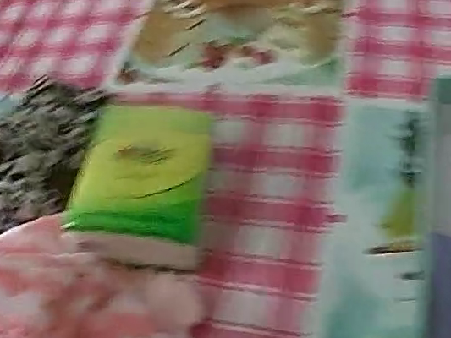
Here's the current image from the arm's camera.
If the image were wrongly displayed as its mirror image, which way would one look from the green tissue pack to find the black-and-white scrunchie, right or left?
Right
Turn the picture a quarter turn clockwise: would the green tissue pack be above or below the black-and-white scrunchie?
Below
